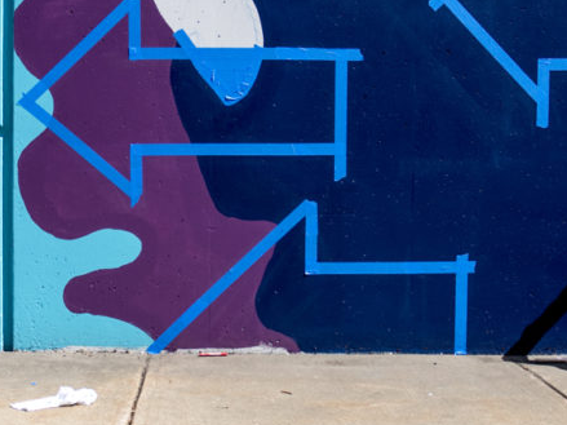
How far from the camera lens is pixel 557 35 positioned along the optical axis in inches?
262

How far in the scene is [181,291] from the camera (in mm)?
6655

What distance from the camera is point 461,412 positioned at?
211 inches

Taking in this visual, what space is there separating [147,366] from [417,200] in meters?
1.81

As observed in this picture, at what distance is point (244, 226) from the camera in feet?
21.8

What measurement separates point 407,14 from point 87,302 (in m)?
2.49

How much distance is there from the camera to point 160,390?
18.9 feet

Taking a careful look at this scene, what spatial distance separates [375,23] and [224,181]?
1.26m

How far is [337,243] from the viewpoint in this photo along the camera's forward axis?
6652 millimetres

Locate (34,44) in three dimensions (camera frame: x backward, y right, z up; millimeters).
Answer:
(-6646, -1409, 949)

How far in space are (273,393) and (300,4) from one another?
2304mm

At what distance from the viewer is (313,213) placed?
6.65 meters

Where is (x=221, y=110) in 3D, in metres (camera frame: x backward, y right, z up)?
(-6.64, -0.35, 0.58)

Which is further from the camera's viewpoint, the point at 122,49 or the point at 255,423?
the point at 122,49

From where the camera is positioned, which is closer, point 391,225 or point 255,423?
point 255,423

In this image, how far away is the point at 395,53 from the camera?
6.67 metres

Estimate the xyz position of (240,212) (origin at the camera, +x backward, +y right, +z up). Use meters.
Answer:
(-6.65, -0.24, 0.00)

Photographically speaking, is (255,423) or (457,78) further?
(457,78)

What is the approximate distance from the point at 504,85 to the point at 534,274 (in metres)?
1.12

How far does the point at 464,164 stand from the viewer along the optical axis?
263 inches

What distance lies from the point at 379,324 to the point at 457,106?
1.36 m
